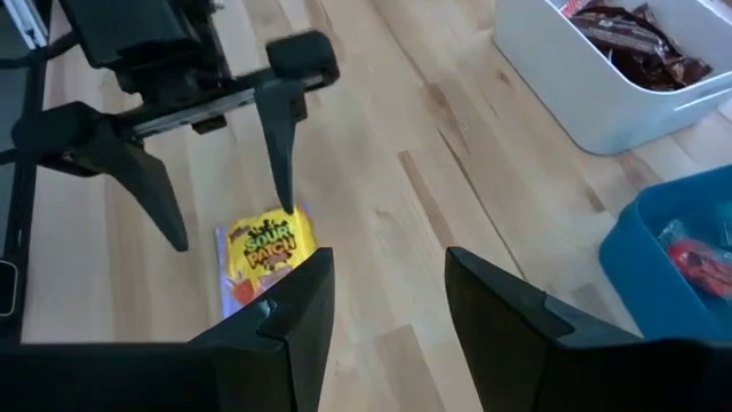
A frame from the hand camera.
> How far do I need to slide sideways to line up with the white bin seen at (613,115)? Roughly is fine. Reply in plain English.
The horizontal offset in the image from the tool tip to the white bin seen at (613,115) is 17cm right.
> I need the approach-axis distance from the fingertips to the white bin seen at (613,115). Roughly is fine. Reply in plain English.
Along the gripper's pointing direction, the white bin seen at (613,115) lies ahead of the fingertips by 18cm.
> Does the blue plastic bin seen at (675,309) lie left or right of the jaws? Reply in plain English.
The blue plastic bin seen at (675,309) lies to the gripper's right.
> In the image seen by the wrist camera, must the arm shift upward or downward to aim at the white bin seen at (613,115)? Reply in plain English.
In the wrist camera image, pointing straight at the white bin seen at (613,115) requires the gripper to move up.
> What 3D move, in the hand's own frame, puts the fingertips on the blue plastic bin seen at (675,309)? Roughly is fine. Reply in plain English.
In the gripper's own frame, the offset from the fingertips to the blue plastic bin seen at (675,309) is 16cm right, 7cm down and 8cm forward.
